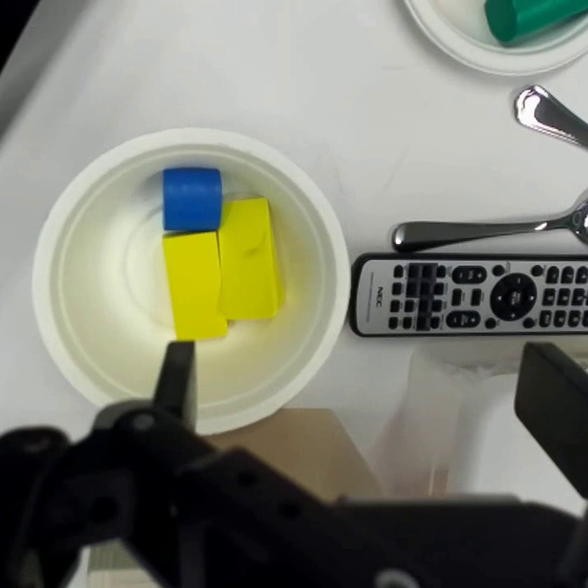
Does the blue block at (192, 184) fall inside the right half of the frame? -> no
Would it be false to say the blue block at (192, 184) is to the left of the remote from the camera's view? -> no
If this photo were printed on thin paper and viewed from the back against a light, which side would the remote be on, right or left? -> left
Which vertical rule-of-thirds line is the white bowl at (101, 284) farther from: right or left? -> right
